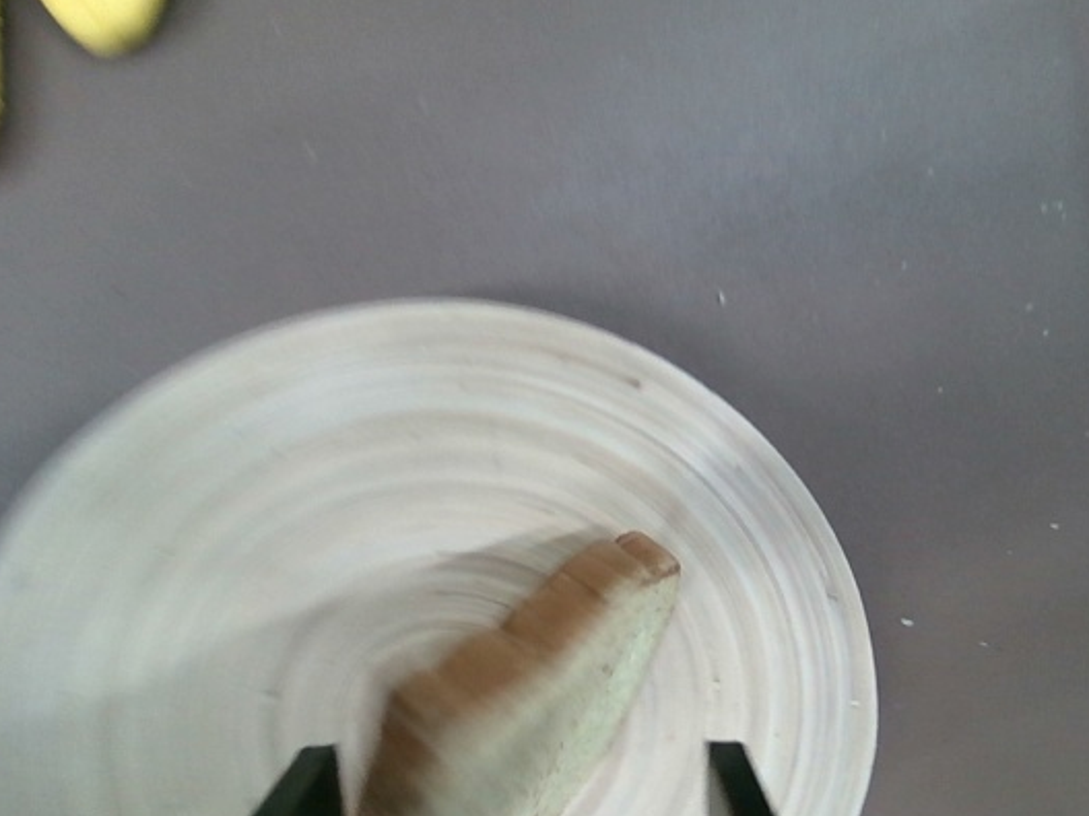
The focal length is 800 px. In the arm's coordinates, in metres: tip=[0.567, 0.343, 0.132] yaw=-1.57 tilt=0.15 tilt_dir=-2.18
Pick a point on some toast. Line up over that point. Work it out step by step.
Toast: pixel (498, 759)
Going straight down, the gripper lands at: (522, 758)
Offset right in the picture ≈ -0.006 m
Offset up in the picture ≈ 0.002 m
Picture right, in the arm's axes = (cos(yaw), sin(yaw)) = (cos(-1.57), sin(-1.57)) = (0.001, -1.000)
Picture up, in the arm's axes = (-sin(yaw), cos(yaw)) = (1.000, 0.001)
Move = offset right × picture right + offset up × picture up = -0.006 × (0.001, -1.000) + 0.002 × (1.000, 0.001) = (0.002, 0.006) m
New position = tip + move = (0.567, 0.343) + (0.002, 0.006) = (0.569, 0.349) m
Distance to move = √(0.002² + 0.006²) = 0.006 m
Already lined up (within 0.02 m)? 0.006 < 0.02, so yes
